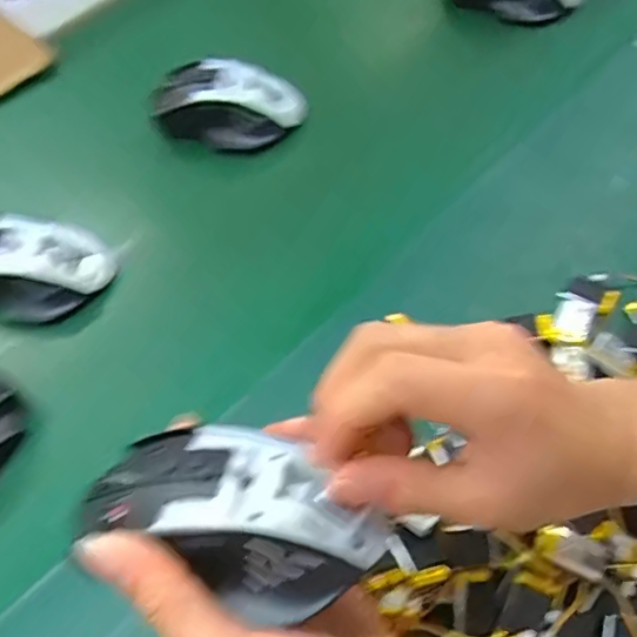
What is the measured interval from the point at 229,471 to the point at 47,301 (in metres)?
0.268

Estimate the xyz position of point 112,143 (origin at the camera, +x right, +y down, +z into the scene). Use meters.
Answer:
(-0.207, -0.174, 0.707)

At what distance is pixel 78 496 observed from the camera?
0.415 metres

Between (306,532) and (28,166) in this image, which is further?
(28,166)

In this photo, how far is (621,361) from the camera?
0.387 metres

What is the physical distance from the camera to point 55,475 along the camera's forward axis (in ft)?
1.364

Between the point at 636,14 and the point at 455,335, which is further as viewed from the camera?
the point at 636,14

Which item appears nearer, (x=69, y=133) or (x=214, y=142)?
(x=214, y=142)

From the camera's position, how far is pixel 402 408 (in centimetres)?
20.9

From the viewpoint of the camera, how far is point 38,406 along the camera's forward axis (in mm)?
433

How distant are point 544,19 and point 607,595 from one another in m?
0.490

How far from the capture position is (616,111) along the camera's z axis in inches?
21.56

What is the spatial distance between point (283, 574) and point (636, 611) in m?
0.199

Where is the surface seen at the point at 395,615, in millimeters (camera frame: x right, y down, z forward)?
(37, 143, 309)

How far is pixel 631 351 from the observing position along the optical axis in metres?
0.387

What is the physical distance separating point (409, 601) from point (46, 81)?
561mm

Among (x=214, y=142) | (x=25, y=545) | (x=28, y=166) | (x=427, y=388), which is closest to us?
(x=427, y=388)

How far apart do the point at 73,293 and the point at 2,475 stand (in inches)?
4.95

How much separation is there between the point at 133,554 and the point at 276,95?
1.342ft

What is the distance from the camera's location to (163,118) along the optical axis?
0.542 m

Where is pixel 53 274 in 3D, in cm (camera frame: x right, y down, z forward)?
(-17.3, -2.8, 45.6)

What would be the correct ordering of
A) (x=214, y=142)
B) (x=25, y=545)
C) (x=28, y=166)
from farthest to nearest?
(x=28, y=166)
(x=214, y=142)
(x=25, y=545)

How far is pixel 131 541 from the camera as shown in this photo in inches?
8.64
